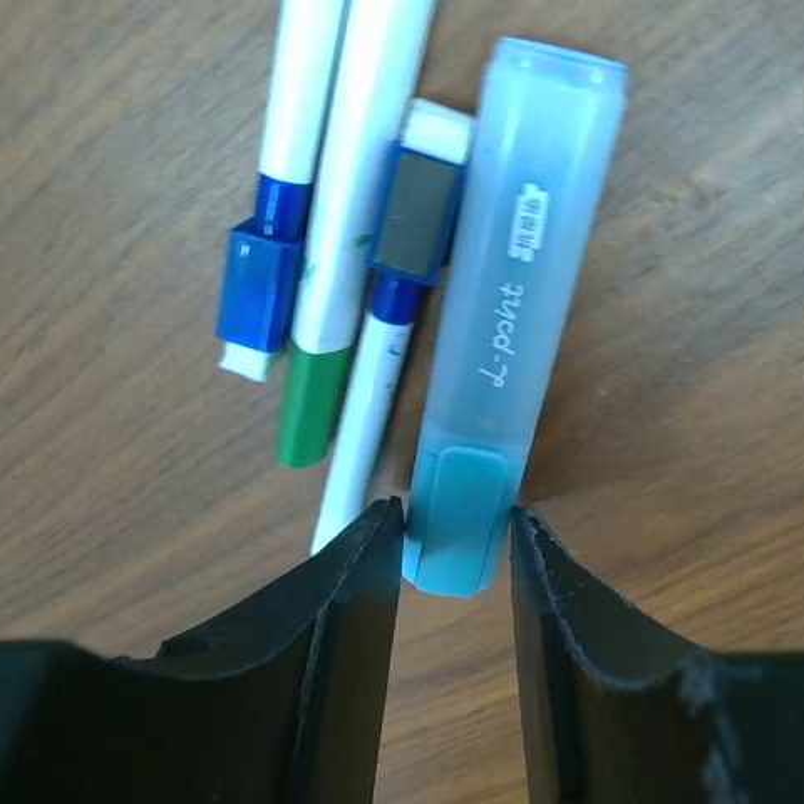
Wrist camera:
L/R of the teal highlighter w.r.t. gripper: right
the blue cap lateral displacement relative to the gripper: left by 35 mm
the blue cap forward separation from the jaw tips along the approach axis: 17 mm
forward reach from the gripper tips to the teal highlighter: 10 mm
